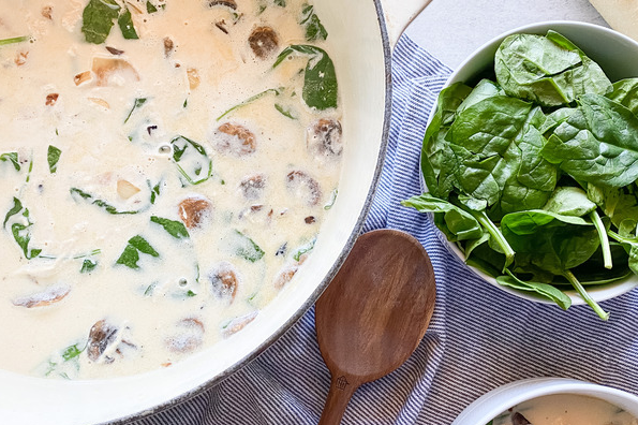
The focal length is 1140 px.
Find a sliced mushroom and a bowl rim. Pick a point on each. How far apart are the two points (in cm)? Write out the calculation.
Sliced mushroom: pixel (43, 297), depth ≈ 58.2 cm
Bowl rim: pixel (468, 74), depth ≈ 62.9 cm
Offset in the image plane ≈ 25.2 cm
Depth offset = 62.9 - 58.2 = 4.7 cm
Total distance = sqrt(offset in the image plane^2 + depth offset^2) = sqrt(25.2^2 + 4.7^2) = 25.6 cm
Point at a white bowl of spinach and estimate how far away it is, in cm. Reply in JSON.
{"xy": [570, 166], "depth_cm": 58.8}
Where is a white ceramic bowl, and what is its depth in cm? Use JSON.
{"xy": [616, 69], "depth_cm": 64.0}
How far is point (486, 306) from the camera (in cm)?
65.9
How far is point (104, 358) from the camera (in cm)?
58.1
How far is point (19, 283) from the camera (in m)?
0.582
